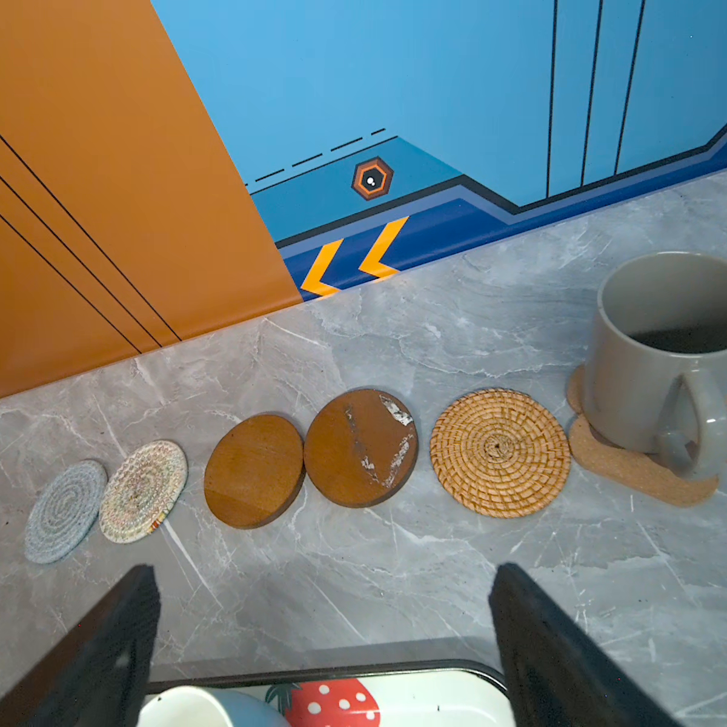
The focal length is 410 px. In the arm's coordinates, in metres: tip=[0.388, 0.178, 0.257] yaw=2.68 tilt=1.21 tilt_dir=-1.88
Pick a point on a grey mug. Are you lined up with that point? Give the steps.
Grey mug: pixel (681, 314)
Spot straight below the gripper: (455, 673)
Gap right in the picture ≈ 0.194 m
Gap up in the picture ≈ 0.174 m
Picture right, in the arm's axes = (cos(yaw), sin(yaw)) = (cos(2.68), sin(2.68)) = (-0.895, 0.445)
Picture up, in the arm's axes = (-sin(yaw), cos(yaw)) = (-0.445, -0.895)
Move = gap right × picture right + gap up × picture up = 0.194 × (-0.895, 0.445) + 0.174 × (-0.445, -0.895) = (-0.251, -0.069) m
Goal = tip + move = (0.388, 0.178) + (-0.251, -0.069) = (0.137, 0.109) m
Distance to move = √((-0.251)² + (-0.069)²) = 0.260 m
Lined up (within 0.02 m)? 0.260 ≥ 0.02, so no
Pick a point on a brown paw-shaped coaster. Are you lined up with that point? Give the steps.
Brown paw-shaped coaster: pixel (624, 465)
Spot straight below the gripper: (455, 673)
Gap right in the picture ≈ 0.143 m
Gap up in the picture ≈ 0.112 m
Picture right, in the arm's axes = (cos(yaw), sin(yaw)) = (cos(2.68), sin(2.68)) = (-0.895, 0.445)
Picture up, in the arm's axes = (-sin(yaw), cos(yaw)) = (-0.445, -0.895)
Move = gap right × picture right + gap up × picture up = 0.143 × (-0.895, 0.445) + 0.112 × (-0.445, -0.895) = (-0.178, -0.037) m
Goal = tip + move = (0.388, 0.178) + (-0.178, -0.037) = (0.210, 0.141) m
Distance to move = √((-0.178)² + (-0.037)²) = 0.182 m
Lined up (within 0.02 m)? 0.182 ≥ 0.02, so no
